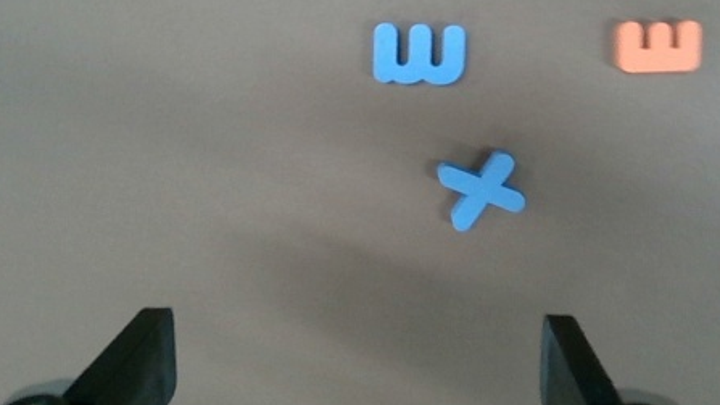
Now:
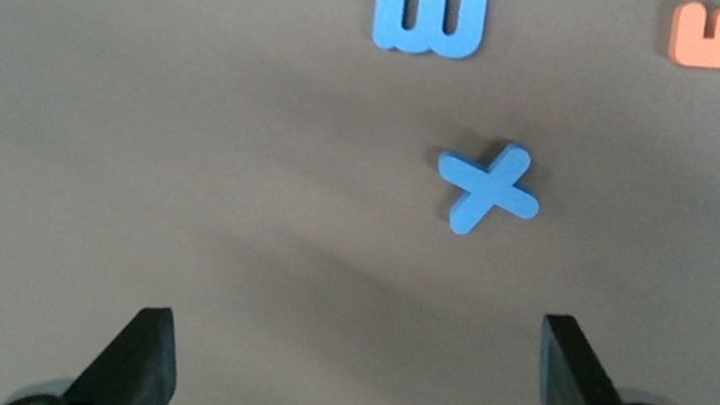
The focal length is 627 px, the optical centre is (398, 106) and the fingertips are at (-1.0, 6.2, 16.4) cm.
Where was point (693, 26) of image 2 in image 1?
[632, 40]
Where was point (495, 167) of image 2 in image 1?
[485, 171]
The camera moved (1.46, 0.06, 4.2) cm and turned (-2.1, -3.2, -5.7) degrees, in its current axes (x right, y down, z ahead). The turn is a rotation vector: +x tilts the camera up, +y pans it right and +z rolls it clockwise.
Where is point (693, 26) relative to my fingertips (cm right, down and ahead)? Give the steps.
Match in image 1: (632, 40)
Lens distortion: small
Without the rotation = (632, 40) rotated by (2.1, 3.2, 5.7) degrees = (681, 41)
Shift in y = 41 - 26 = 15 px
Pixels from centre = 41 - 106 = -65 px
Depth = (focal length * move down - pixels from centre * move ahead) / shift = (627 * 0.06 - (-65) * 4.2) / 15 = (37.62 - (-273)) / 15 = 310.62 / 15 = 20.7 cm
Right of the camera = (x - centre x) * depth / focal length = (693 - 398) * 20.7 / 627 = 9.7 cm
Down from the camera = (y - centre y) * depth / focal length = (26 - 106) * 20.7 / 627 = -2.6 cm
From the fingertips = (right, down, depth) - fingertips = (9.7, -2.6, 20.7) - (-1.0, 6.2, 16.4) = (10.7, -8.8, 4.3) cm
If I closed now, would that point be between the fingertips? no
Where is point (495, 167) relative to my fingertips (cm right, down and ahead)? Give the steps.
Match in image 1: (485, 171)
Lens distortion: small
Without the rotation = (485, 171) rotated by (2.1, 3.2, 5.7) degrees = (515, 158)
Shift in x = 515 - 495 = 20 px
Pixels from centre = 515 - 398 = 117 px
Depth = (focal length * move right - pixels from centre * move ahead) / shift = (627 * 1.46 - 117 * 4.2) / 20 = (915.42 - 491.4) / 20 = 424.02 / 20 = 21.2 cm
Right of the camera = (x - centre x) * depth / focal length = (495 - 398) * 21.2 / 627 = 3.3 cm
Down from the camera = (y - centre y) * depth / focal length = (167 - 106) * 21.2 / 627 = 2.1 cm
From the fingertips = (right, down, depth) - fingertips = (3.3, 2.1, 21.2) - (-1.0, 6.2, 16.4) = (4.3, -4.1, 4.8) cm
If I closed now, would that point be between the fingertips? no
